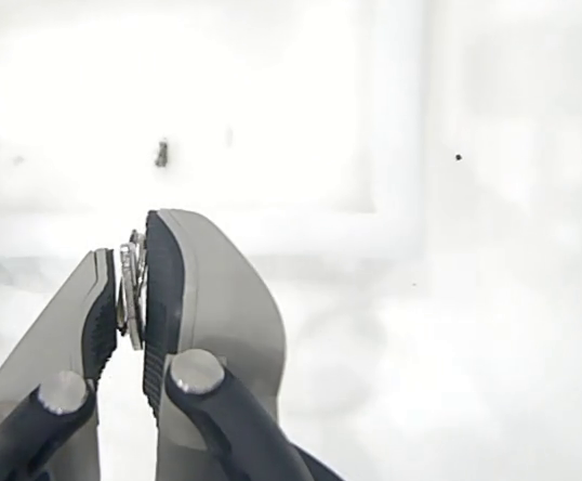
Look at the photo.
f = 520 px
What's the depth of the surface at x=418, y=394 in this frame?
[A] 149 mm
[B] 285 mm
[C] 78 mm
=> [B]
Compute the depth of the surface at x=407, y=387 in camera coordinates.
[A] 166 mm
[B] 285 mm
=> [B]
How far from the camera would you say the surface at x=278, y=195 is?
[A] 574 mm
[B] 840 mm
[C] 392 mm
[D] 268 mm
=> [D]
